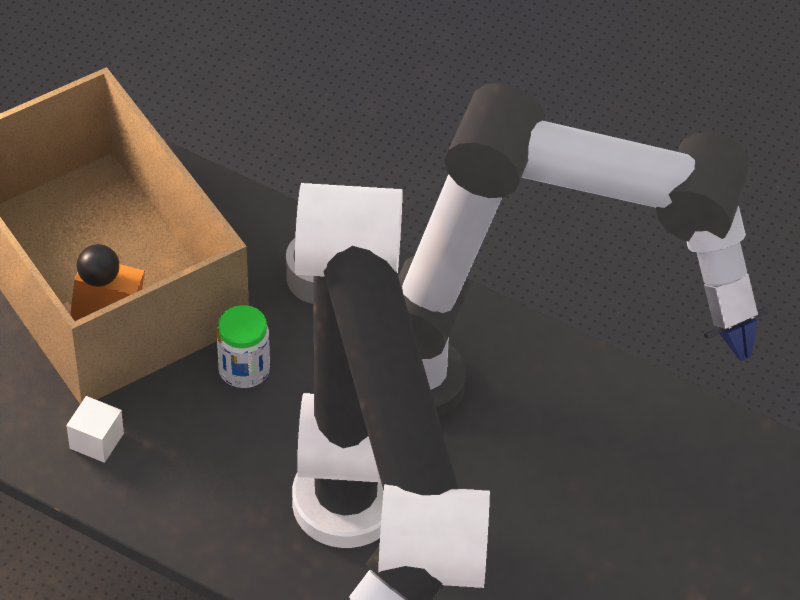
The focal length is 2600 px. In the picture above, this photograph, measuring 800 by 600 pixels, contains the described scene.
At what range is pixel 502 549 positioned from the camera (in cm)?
334.7

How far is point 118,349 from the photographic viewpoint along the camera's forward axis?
342.9 cm

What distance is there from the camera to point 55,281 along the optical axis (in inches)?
141.75

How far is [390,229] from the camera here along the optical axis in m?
2.920

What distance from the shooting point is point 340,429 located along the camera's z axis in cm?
319.0

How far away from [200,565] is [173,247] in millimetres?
525

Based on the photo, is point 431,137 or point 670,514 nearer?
point 670,514

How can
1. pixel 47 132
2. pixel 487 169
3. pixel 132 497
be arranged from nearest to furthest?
pixel 487 169 < pixel 132 497 < pixel 47 132

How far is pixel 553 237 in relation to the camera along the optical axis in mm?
4550

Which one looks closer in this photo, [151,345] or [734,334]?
[734,334]

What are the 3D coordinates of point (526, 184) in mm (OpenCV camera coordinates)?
(225, -205, 4625)

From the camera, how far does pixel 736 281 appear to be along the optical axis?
3192mm

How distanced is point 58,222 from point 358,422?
698 mm

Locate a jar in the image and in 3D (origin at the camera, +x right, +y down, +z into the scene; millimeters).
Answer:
[243,346], at (-206, 61, 3423)

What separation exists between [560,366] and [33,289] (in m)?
0.715

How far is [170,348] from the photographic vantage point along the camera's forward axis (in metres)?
3.495

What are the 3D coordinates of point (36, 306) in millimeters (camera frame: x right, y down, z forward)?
(-482, 9, 3453)

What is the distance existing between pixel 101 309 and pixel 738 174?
0.838 metres
